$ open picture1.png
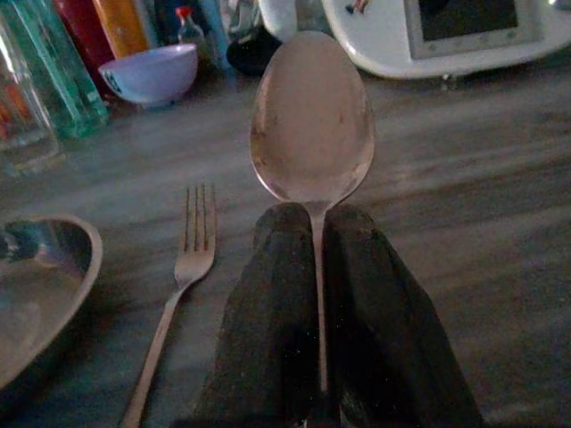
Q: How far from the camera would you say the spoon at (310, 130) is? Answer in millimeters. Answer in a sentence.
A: The spoon at (310, 130) is at a depth of 125 mm.
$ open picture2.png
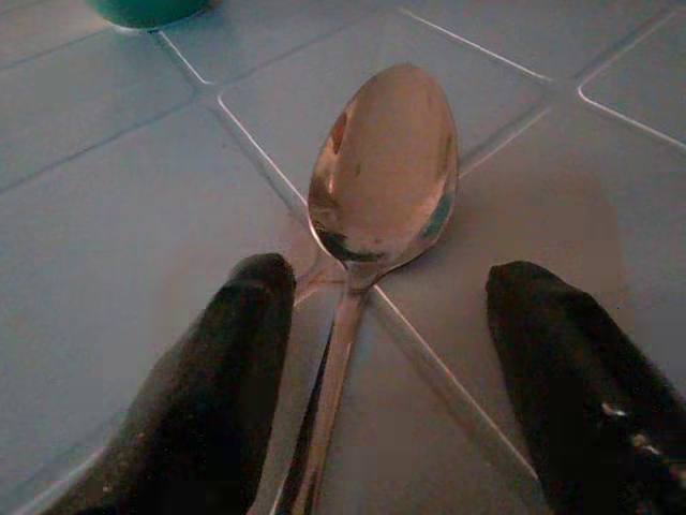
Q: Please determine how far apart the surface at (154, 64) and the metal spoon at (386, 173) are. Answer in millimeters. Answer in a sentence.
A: In the real scene, the surface at (154, 64) and the metal spoon at (386, 173) are separated by 131 mm, point to point.
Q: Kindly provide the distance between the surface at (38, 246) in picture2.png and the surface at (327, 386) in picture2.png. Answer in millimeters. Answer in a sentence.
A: As the crow flies, the surface at (38, 246) in picture2.png to the surface at (327, 386) in picture2.png is 98 mm.
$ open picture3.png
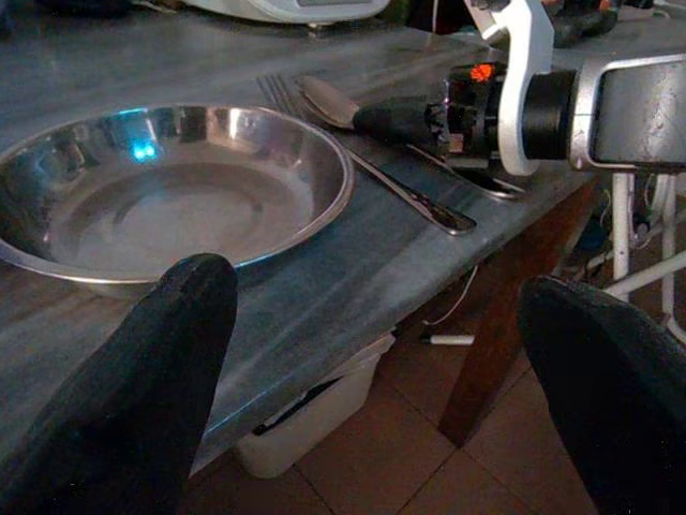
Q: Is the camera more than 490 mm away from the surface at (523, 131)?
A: No
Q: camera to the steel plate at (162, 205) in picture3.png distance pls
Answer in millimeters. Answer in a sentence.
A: From the look of it, the steel plate at (162, 205) in picture3.png is 225 mm from the camera.
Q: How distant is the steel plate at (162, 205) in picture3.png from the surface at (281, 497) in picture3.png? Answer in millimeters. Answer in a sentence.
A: The distance from the surface at (281, 497) in picture3.png to the steel plate at (162, 205) in picture3.png is 743 mm.
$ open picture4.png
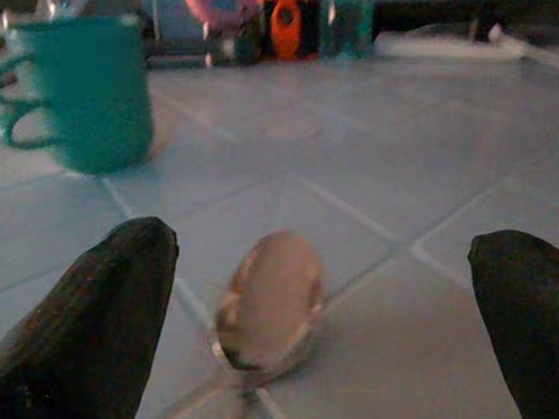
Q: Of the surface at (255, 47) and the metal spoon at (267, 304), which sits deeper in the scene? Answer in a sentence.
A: From the camera's viewpoint, the farther of the surface at (255, 47) and the metal spoon at (267, 304) is the surface at (255, 47).
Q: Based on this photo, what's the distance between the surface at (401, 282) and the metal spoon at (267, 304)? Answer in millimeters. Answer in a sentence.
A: Measured point to point, the surface at (401, 282) and the metal spoon at (267, 304) are 60 mm apart.
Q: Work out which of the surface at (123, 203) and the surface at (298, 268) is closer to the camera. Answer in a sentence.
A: In the comparison between the surface at (123, 203) and the surface at (298, 268), the closer to the camera is the surface at (298, 268).
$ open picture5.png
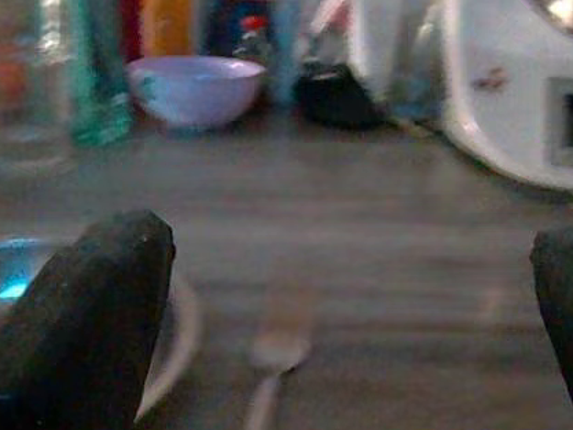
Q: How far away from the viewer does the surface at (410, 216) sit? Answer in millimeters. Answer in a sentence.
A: In camera coordinates, the surface at (410, 216) has a depth of 401 mm.
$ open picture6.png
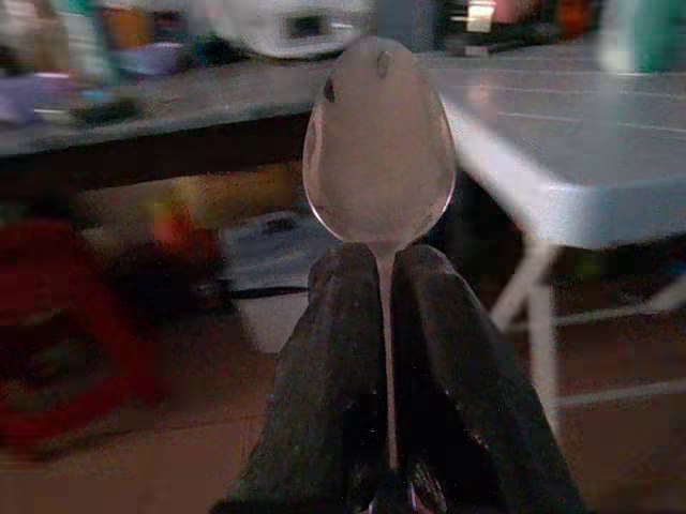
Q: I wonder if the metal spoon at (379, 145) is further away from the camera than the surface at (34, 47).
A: No
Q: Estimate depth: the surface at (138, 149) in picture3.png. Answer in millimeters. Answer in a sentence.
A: The surface at (138, 149) in picture3.png lies at roughly 240 mm from the camera.
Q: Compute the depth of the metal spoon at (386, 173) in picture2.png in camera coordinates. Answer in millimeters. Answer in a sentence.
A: The photo places the metal spoon at (386, 173) in picture2.png at a depth of 119 mm.
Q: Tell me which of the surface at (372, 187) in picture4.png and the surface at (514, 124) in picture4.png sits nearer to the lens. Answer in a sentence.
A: Looking at the surface at (372, 187) in picture4.png and the surface at (514, 124) in picture4.png, the camera sits closer to the surface at (372, 187) in picture4.png.
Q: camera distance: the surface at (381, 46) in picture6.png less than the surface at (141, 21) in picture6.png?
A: Yes
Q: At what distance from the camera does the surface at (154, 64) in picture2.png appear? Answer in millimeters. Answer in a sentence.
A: In camera coordinates, the surface at (154, 64) in picture2.png has a depth of 188 mm.
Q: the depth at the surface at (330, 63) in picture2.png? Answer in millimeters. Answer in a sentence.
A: The surface at (330, 63) in picture2.png lies at roughly 175 mm from the camera.
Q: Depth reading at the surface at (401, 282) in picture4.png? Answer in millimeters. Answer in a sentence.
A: The camera sees the surface at (401, 282) in picture4.png at a depth of 189 mm.
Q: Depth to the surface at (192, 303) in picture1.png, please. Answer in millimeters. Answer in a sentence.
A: From the lens, the surface at (192, 303) in picture1.png is about 162 mm away.
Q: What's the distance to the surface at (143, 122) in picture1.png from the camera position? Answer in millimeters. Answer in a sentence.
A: The distance between the lens and the surface at (143, 122) in picture1.png is 447 mm.
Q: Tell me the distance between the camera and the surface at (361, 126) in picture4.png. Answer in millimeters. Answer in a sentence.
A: The surface at (361, 126) in picture4.png appears at a camera distance of 355 mm.
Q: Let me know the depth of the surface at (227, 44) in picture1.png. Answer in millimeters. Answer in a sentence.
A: From the lens, the surface at (227, 44) in picture1.png is about 583 mm away.
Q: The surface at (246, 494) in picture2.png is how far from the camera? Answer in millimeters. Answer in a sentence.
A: In camera coordinates, the surface at (246, 494) in picture2.png has a depth of 71 mm.
